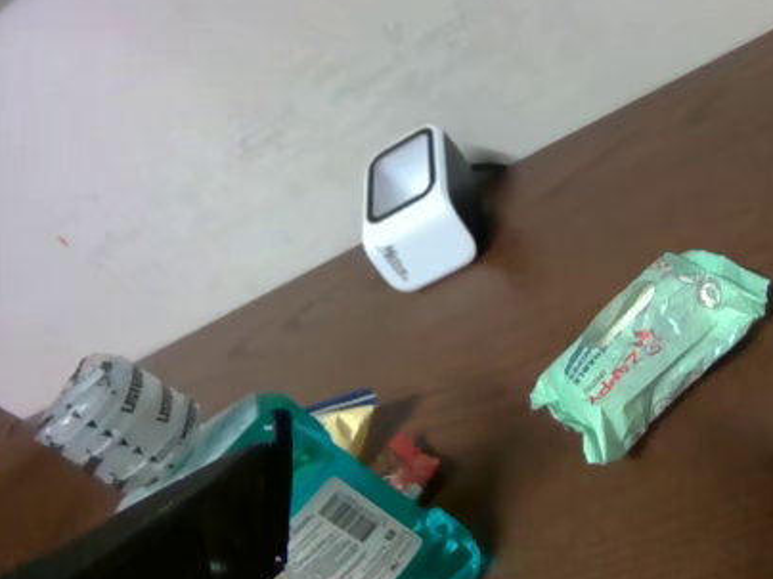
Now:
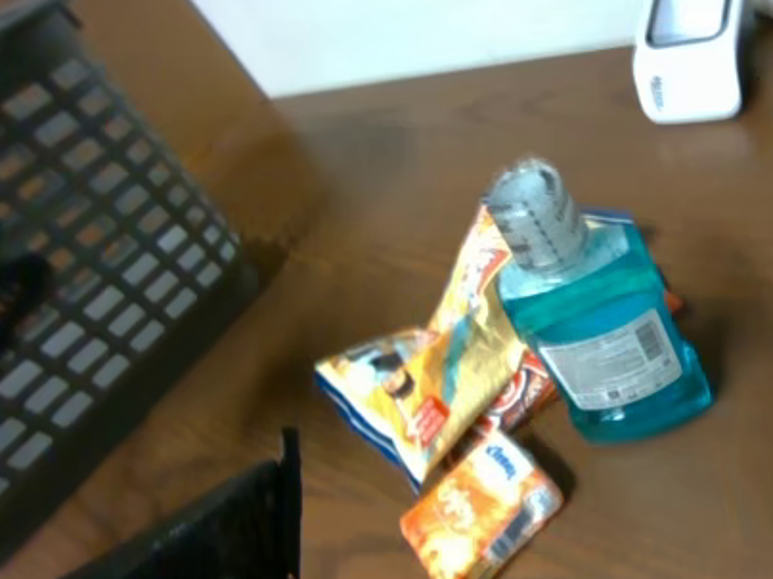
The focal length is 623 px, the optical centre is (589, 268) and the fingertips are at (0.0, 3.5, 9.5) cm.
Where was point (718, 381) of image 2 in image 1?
[491, 533]
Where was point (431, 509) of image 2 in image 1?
out of view
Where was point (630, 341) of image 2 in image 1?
[319, 526]
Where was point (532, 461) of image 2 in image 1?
out of view
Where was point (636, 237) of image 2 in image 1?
[275, 401]
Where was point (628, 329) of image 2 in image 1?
[307, 513]
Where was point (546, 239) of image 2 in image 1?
[117, 441]
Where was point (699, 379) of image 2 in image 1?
[455, 539]
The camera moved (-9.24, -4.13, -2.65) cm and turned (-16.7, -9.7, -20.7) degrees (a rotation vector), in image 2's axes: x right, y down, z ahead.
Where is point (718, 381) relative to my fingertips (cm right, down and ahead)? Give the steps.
Match in image 1: (491, 533)
Lens distortion: small
With the camera's turn undone = (491, 533) rotated by (16.7, 9.7, 20.7) degrees = (550, 309)
Shift in x = 550 - 718 = -168 px
Pixels from centre = 550 - 589 = -39 px
Depth = (focal length · move right - pixels from centre · move ahead) / shift = (623 · (-9.24) - (-39) · (-2.65)) / (-168) = (-5756.52 - 103.35) / (-168) = -5859.87 / (-168) = 34.9 cm
Right of the camera = (x - centre x) · depth / focal length = (718 - 589) · 34.9 / 623 = 7.2 cm
Down from the camera = (y - centre y) · depth / focal length = (381 - 268) · 34.9 / 623 = 6.3 cm
Offset = (right, down, depth) - fingertips = (7.2, 6.3, 34.9) - (0.0, 3.5, 9.5) = (7.2, 2.8, 25.4) cm
Between the fingers? no
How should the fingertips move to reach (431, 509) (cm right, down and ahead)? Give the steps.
Match in image 1: out of view, so can't triangulate
Depth by eye ≈ 32.3 cm
Right of the camera = (x - centre x) · depth / focal length = (431 - 589) · 32.3 / 623 = -8.2 cm
Down from the camera = (y - centre y) · depth / focal length = (509 - 268) · 32.3 / 623 = 12.5 cm
Offset = (right, down, depth) - fingertips = (-8.2, 12.5, 32.3) - (0.0, 3.5, 9.5) = (-8.2, 9.0, 22.8) cm
Between the fingers? no
